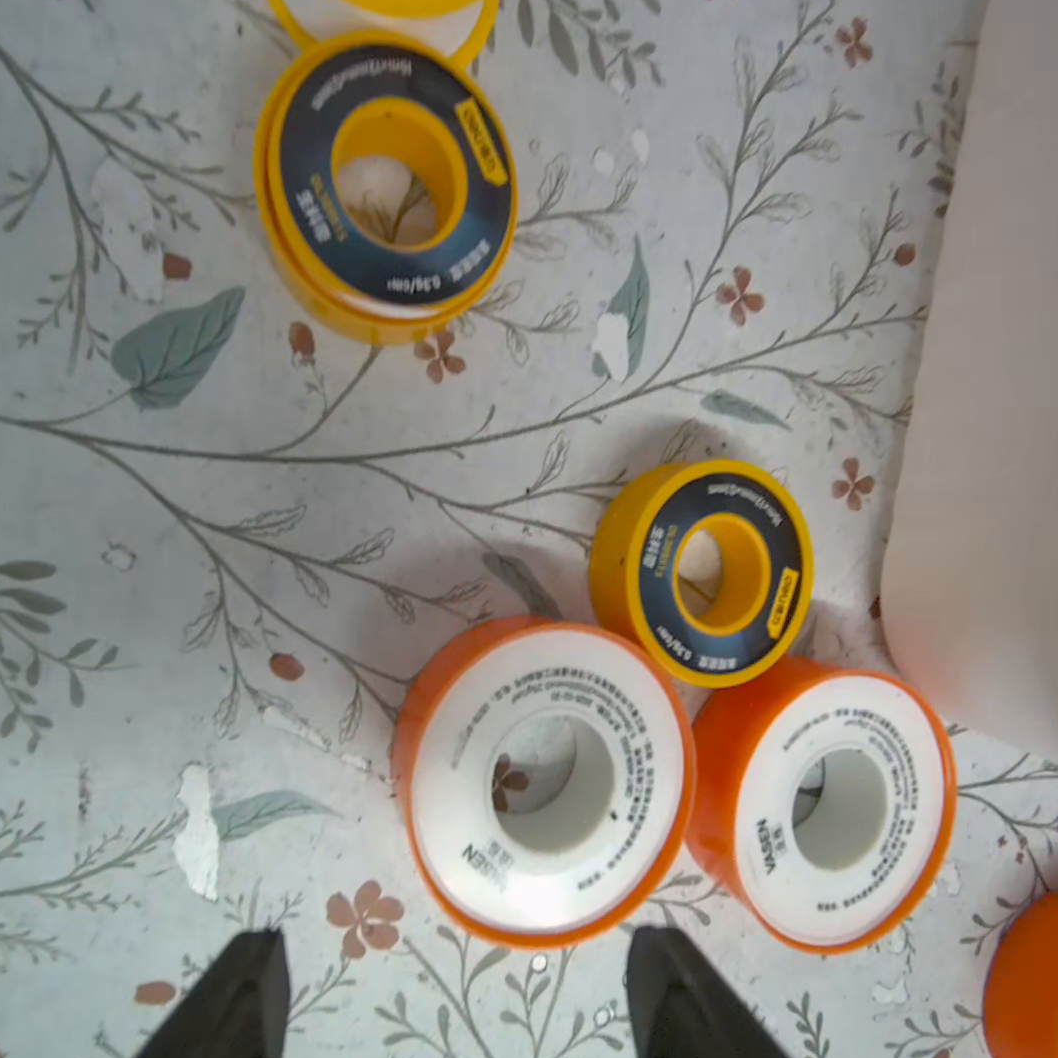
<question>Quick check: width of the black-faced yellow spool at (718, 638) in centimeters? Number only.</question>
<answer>5.9</answer>
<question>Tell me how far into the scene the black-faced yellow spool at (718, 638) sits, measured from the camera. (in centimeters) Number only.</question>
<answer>17.4</answer>
